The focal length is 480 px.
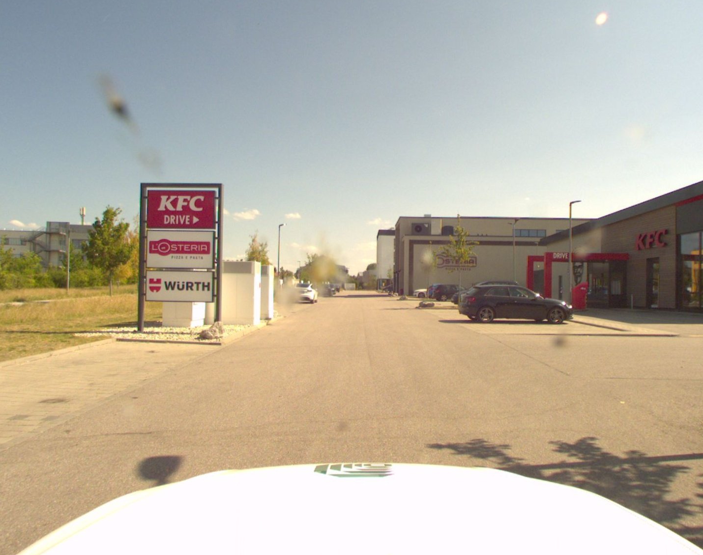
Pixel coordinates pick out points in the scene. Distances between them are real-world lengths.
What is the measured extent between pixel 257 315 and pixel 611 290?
23447 mm

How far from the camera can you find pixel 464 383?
7.33 m

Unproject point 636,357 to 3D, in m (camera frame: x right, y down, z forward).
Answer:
(5.78, 1.61, 9.75)

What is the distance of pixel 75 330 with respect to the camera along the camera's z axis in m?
14.1

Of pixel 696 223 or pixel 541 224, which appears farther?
pixel 541 224

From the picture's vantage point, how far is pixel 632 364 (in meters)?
8.93

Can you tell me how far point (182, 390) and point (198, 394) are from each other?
52 centimetres

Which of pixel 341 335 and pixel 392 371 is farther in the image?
pixel 341 335

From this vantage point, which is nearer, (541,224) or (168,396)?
(168,396)

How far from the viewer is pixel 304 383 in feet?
24.6

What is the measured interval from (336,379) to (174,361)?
3.95 metres

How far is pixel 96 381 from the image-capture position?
7.63m

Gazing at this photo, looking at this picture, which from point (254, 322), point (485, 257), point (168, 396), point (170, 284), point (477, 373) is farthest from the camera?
point (485, 257)

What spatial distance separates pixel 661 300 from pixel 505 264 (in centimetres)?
2749

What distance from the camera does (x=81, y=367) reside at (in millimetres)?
8829

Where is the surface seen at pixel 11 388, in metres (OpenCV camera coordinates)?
(-5.02, 1.62, 6.95)

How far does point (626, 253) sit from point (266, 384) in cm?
2929

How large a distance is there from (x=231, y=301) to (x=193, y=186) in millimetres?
4642

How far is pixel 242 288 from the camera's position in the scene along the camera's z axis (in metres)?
16.8

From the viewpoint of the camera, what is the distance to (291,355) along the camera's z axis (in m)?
10.2

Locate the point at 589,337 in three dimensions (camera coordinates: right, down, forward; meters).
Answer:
(6.48, 1.62, 13.11)

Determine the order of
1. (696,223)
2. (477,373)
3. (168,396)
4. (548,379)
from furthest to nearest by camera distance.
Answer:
(696,223) → (477,373) → (548,379) → (168,396)

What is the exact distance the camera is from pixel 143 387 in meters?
7.24
